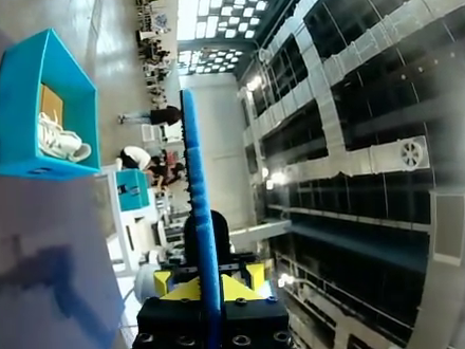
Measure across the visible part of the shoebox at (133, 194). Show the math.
Real size ≈ 28.9 cm
Opposite edges: (130, 169), (135, 210)
Apparent size = √((135 - 130)² + (210 - 169)²) = 41 px
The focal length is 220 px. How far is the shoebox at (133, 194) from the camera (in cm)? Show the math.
Depth = focal length · real size / apparent size = 220 · 28.9 / 41 = 155.1 cm
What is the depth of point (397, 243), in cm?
421.7
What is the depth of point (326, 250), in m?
6.398
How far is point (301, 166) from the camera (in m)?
7.374
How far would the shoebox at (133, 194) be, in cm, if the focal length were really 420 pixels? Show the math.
Depth = focal length · real size / apparent size = 420 · 28.9 / 41 = 296.0 cm
